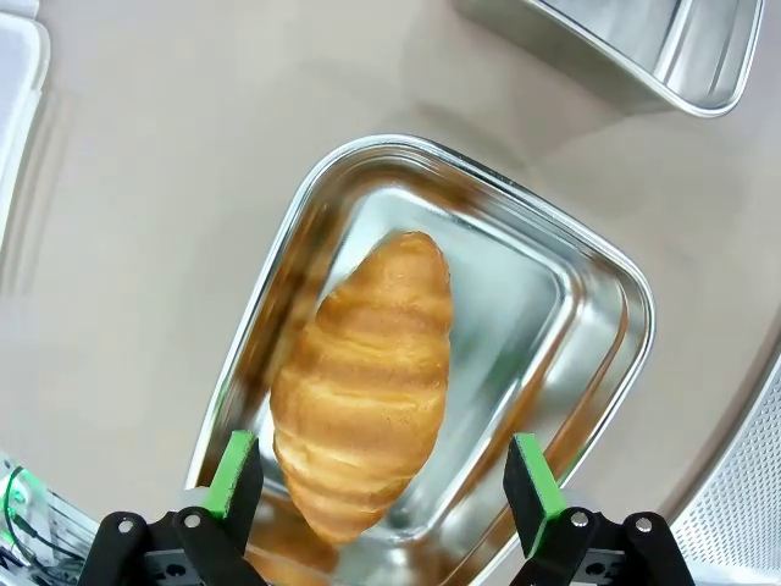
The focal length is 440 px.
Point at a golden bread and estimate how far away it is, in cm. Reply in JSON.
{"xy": [367, 380], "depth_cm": 15.3}
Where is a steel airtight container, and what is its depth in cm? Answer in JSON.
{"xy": [586, 318], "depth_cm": 16.7}
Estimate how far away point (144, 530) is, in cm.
7.8
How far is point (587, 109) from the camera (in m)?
0.164
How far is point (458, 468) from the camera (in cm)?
20.0
